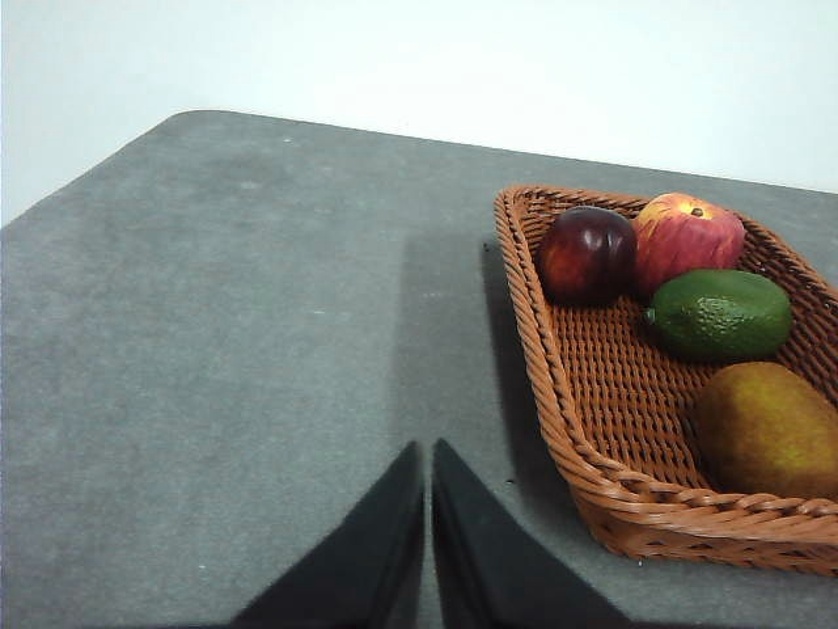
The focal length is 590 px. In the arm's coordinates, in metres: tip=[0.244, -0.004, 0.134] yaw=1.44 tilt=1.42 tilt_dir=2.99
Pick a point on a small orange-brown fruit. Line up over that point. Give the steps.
Small orange-brown fruit: at (771, 430)
Going straight down, the gripper lands: below the picture
Error right in the picture ≈ 0.149 m
Error up in the picture ≈ 0.100 m
Picture right, in the arm's axes = (cos(yaw), sin(yaw)) = (cos(1.44), sin(1.44)) = (0.130, 0.991)
Picture up, in the arm's axes = (-sin(yaw), cos(yaw)) = (-0.991, 0.130)
Move = error right × picture right + error up × picture up = 0.149 × (0.130, 0.991) + 0.100 × (-0.991, 0.130) = (-0.080, 0.161) m
Goal = tip + move = (0.244, -0.004) + (-0.080, 0.161) = (0.164, 0.157) m
Length of the move = √((-0.080)² + 0.161²) = 0.180 m
Lined up to begin with (within 0.02 m)? 0.180 ≥ 0.02, so no
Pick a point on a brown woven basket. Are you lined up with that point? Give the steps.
Brown woven basket: at (576, 447)
Going straight down, the gripper lands: below the picture
Error right in the picture ≈ 0.058 m
Error up in the picture ≈ 0.068 m
Picture right, in the arm's axes = (cos(yaw), sin(yaw)) = (cos(1.44), sin(1.44)) = (0.130, 0.991)
Picture up, in the arm's axes = (-sin(yaw), cos(yaw)) = (-0.991, 0.130)
Move = error right × picture right + error up × picture up = 0.058 × (0.130, 0.991) + 0.068 × (-0.991, 0.130) = (-0.060, 0.066) m
Goal = tip + move = (0.244, -0.004) + (-0.060, 0.066) = (0.184, 0.062) m
Length of the move = √((-0.060)² + 0.066²) = 0.089 m
Lined up (within 0.02 m)? 0.089 ≥ 0.02, so no
